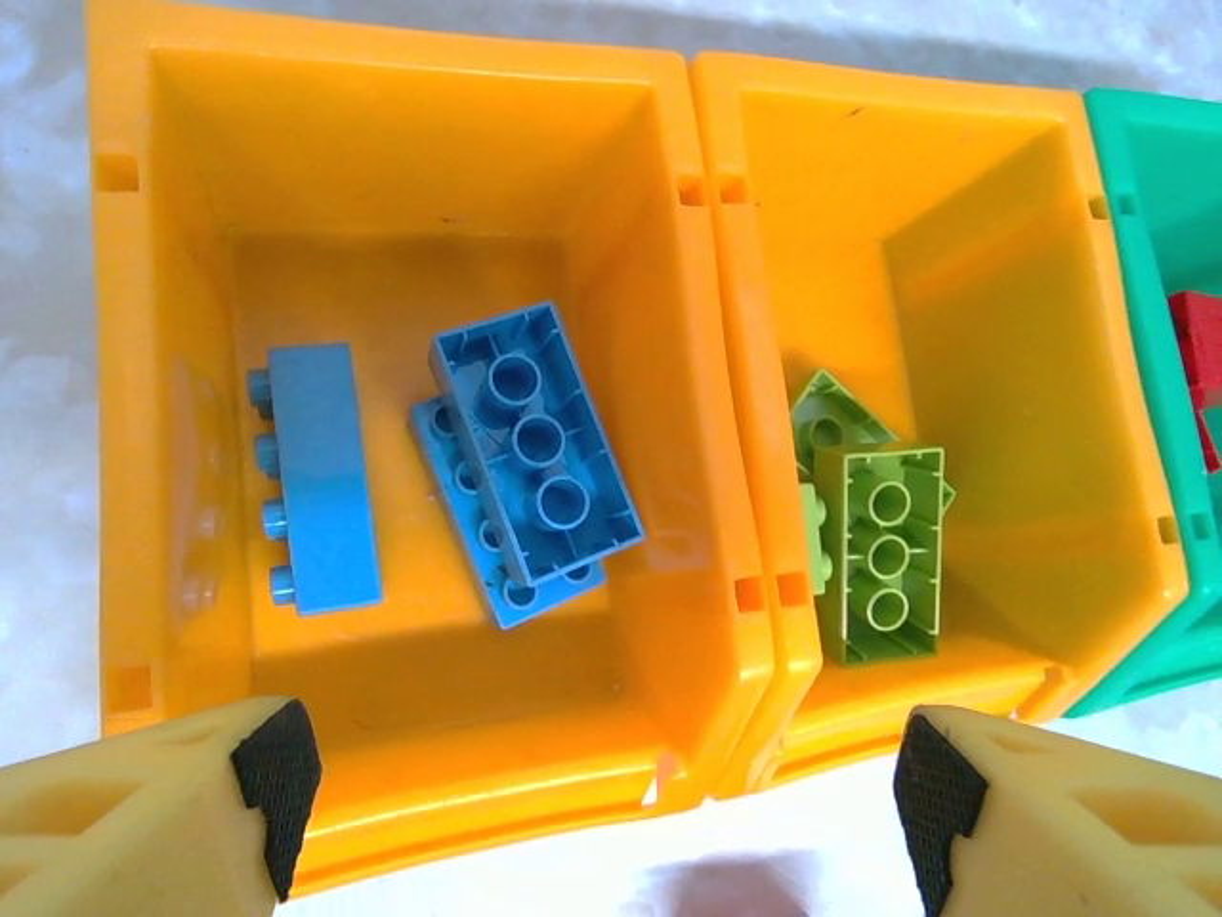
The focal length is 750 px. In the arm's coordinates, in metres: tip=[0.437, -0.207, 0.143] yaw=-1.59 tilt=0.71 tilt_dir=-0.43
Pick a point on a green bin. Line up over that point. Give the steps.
Green bin: at (1137, 230)
Spot straight below the gripper: (456, 666)
Error right in the picture ≈ 0.170 m
Error up in the picture ≈ 0.118 m
Picture right, in the arm's axes = (cos(yaw), sin(yaw)) = (cos(-1.59), sin(-1.59)) = (-0.019, -1.000)
Picture up, in the arm's axes = (-sin(yaw), cos(yaw)) = (1.000, -0.019)
Move = error right · picture right + error up · picture up = 0.170 · (-0.019, -1.000) + 0.118 · (1.000, -0.019) = (0.115, -0.172) m
Target = tip + move = (0.437, -0.207) + (0.115, -0.172) = (0.552, -0.379) m
Distance to move = √(0.115² + (-0.172)²) = 0.207 m
Already lined up (within 0.02 m)? 0.207 ≥ 0.02, so no
